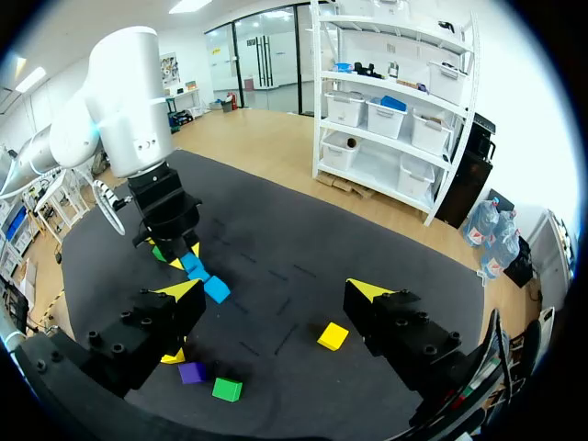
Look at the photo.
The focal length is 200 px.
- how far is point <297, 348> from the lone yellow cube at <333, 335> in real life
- 5.8 cm.
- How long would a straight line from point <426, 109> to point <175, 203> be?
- 171.2 cm.
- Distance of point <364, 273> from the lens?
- 31.1 cm.
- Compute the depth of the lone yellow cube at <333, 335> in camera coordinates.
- 21.6 cm.
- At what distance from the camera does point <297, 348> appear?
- 23.1 cm.
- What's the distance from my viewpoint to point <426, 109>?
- 104.0 cm.
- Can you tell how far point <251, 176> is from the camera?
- 54.3 cm.
